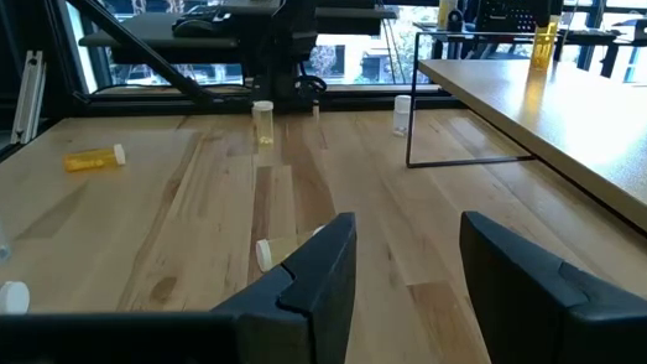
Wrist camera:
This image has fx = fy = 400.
### Which side of centre would the white cap seen at (12,300) appear on in a copy of this photo wrongly mirrored left-to-right once, left or right?
[A] left [B] right
B

### Suppose a camera move to centre the white cap seen at (12,300) is too large. Which side of centre will the white cap seen at (12,300) end up on, left or right?
[A] right [B] left
A

